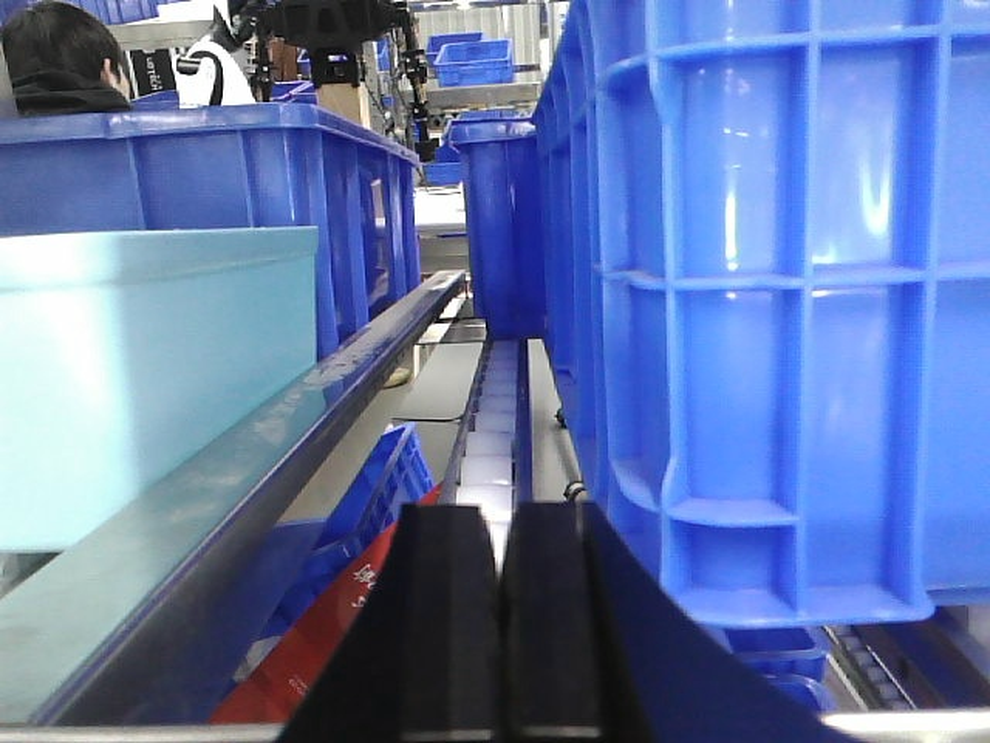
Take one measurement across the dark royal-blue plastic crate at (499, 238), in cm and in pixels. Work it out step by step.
True span ≈ 17.0 cm
Opposite edges: (492, 121), (506, 337)
Apparent span = √((506 - 492)² + (337 - 121)²) = 216 px
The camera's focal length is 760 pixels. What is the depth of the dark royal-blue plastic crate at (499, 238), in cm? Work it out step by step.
Depth = focal length · true span / apparent span = 760 · 17.0 / 216 = 59.8 cm
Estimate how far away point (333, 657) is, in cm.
7.8
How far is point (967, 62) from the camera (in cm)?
17.4
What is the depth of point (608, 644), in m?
0.079
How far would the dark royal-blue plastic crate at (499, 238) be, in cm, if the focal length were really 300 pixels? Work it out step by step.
Depth = focal length · true span / apparent span = 300 · 17.0 / 216 = 23.6 cm
